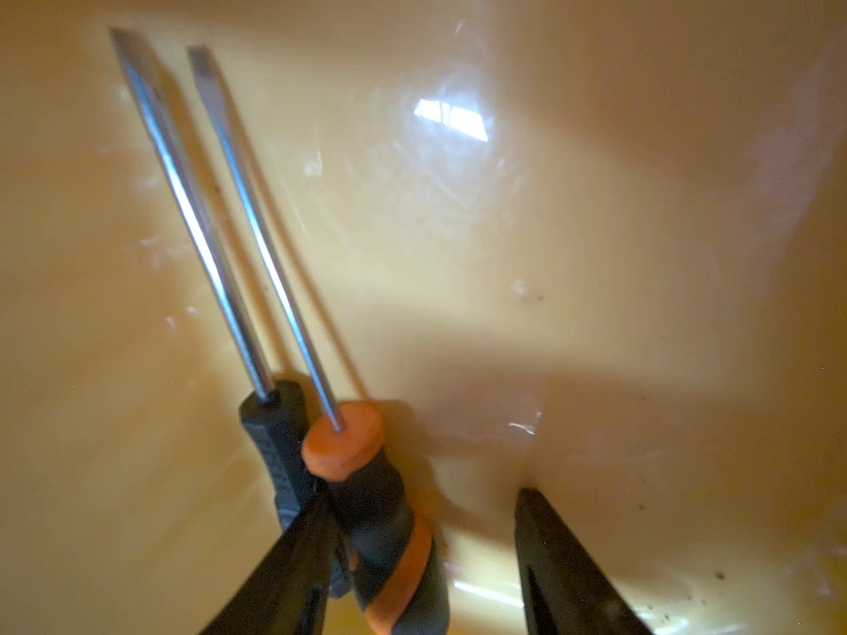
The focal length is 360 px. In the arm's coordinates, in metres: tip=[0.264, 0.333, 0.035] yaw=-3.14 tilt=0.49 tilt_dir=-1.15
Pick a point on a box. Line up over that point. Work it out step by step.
Box: pixel (611, 231)
Going straight down, the gripper lands at: (430, 505)
Gap right in the picture ≈ 0.038 m
Gap up in the picture ≈ 0.065 m
Picture right, in the arm's axes = (cos(yaw), sin(yaw)) = (cos(-3.14), sin(-3.14)) = (-1.000, -0.002)
Picture up, in the arm's axes = (-sin(yaw), cos(yaw)) = (0.002, -1.000)
Move = gap right × picture right + gap up × picture up = 0.038 × (-1.000, -0.002) + 0.065 × (0.002, -1.000) = (-0.038, -0.065) m
New position = tip + move = (0.264, 0.333) + (-0.038, -0.065) = (0.226, 0.268) m
Distance to move = √((-0.038)² + (-0.065)²) = 0.075 m
Lined up before moving (within 0.02 m)? 0.075 ≥ 0.02, so no
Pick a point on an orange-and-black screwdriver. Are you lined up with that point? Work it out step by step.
Orange-and-black screwdriver: pixel (383, 528)
Going straight down, the gripper lands at: (430, 505)
Gap right in the picture ≈ -0.009 m
Gap up in the picture ≈ 0.001 m
Picture right, in the arm's axes = (cos(yaw), sin(yaw)) = (cos(-3.14), sin(-3.14)) = (-1.000, -0.002)
Picture up, in the arm's axes = (-sin(yaw), cos(yaw)) = (0.002, -1.000)
Move = gap right × picture right + gap up × picture up = -0.009 × (-1.000, -0.002) + 0.001 × (0.002, -1.000) = (0.009, -0.001) m
New position = tip + move = (0.264, 0.333) + (0.009, -0.001) = (0.273, 0.332) m
Distance to move = √(0.009² + (-0.001)²) = 0.009 m
Lined up (within 0.02 m)? 0.009 < 0.02, so yes
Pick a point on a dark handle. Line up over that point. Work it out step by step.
Dark handle: pixel (278, 434)
Going straight down, the gripper lands at: (430, 505)
Gap right in the picture ≈ -0.035 m
Gap up in the picture ≈ 0.022 m
Picture right, in the arm's axes = (cos(yaw), sin(yaw)) = (cos(-3.14), sin(-3.14)) = (-1.000, -0.002)
Picture up, in the arm's axes = (-sin(yaw), cos(yaw)) = (0.002, -1.000)
Move = gap right × picture right + gap up × picture up = -0.035 × (-1.000, -0.002) + 0.022 × (0.002, -1.000) = (0.035, -0.022) m
New position = tip + move = (0.264, 0.333) + (0.035, -0.022) = (0.299, 0.311) m
Distance to move = √(0.035² + (-0.022)²) = 0.041 m
Lined up before moving (within 0.02 m)? 0.041 ≥ 0.02, so no
